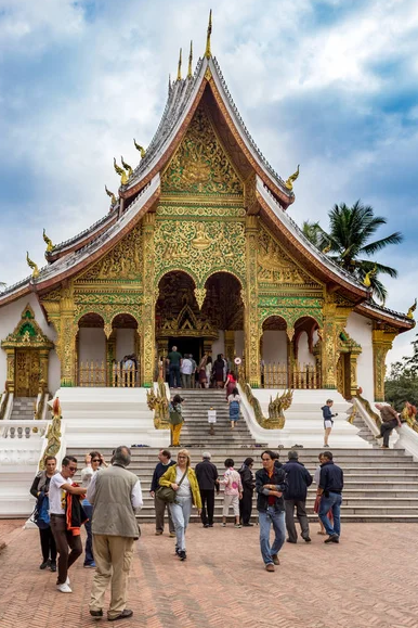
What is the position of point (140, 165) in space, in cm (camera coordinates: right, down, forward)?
(-217, -469, 2230)

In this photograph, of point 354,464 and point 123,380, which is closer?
point 354,464

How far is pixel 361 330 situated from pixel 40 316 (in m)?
9.95

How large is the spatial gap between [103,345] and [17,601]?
14874 millimetres

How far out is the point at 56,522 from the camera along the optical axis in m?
6.86

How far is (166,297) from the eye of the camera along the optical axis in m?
22.1

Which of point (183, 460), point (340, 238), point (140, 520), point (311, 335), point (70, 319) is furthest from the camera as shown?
point (340, 238)

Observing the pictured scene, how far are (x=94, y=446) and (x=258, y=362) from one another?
515cm

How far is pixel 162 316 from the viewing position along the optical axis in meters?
22.1

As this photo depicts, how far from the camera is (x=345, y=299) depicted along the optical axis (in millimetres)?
19181

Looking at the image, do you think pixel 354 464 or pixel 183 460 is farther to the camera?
pixel 354 464

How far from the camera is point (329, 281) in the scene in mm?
18777

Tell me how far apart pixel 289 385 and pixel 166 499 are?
11.4 metres

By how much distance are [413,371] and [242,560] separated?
32236 mm

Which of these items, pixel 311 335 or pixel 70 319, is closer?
pixel 70 319

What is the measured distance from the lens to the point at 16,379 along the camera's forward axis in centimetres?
2087

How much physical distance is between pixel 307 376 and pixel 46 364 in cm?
768

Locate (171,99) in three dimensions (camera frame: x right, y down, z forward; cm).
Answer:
(-149, -856, 2818)

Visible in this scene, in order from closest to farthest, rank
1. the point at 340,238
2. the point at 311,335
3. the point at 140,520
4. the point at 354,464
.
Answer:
the point at 140,520 → the point at 354,464 → the point at 311,335 → the point at 340,238

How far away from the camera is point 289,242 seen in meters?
18.6

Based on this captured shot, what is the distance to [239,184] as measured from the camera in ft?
63.8

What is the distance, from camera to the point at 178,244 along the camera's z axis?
18871 mm

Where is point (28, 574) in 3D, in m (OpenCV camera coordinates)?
(-1.93, 2.78, 7.52)
